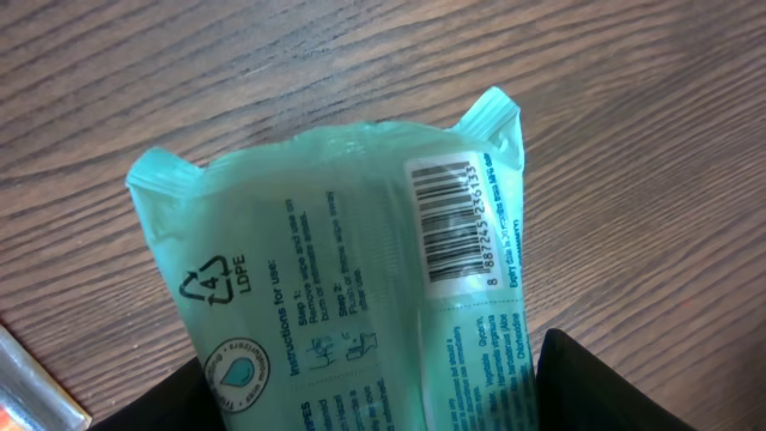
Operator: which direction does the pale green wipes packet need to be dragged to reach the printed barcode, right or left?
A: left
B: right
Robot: B
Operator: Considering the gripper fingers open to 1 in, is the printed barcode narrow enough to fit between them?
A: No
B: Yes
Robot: B
